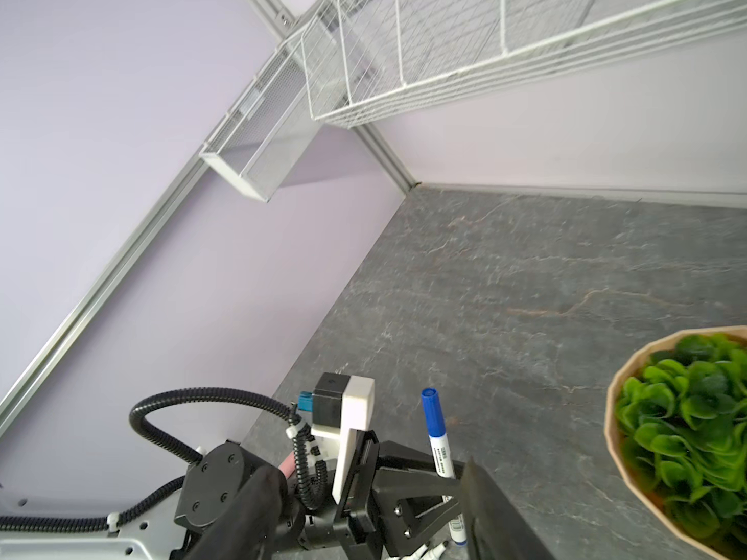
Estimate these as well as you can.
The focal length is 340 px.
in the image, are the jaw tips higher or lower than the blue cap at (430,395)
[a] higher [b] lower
[b] lower
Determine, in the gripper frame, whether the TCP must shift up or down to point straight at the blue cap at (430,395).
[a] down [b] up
[a] down
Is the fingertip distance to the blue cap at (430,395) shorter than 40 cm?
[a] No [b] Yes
[b] Yes
